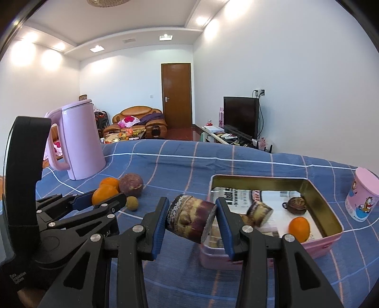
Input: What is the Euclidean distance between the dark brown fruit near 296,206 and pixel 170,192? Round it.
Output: Estimated: 24 cm.
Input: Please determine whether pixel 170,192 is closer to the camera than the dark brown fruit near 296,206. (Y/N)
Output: N.
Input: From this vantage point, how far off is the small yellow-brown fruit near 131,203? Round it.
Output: 23 cm, roughly.
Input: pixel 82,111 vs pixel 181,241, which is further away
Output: Pixel 82,111, by depth.
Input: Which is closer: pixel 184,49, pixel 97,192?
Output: Pixel 97,192 is closer to the camera.
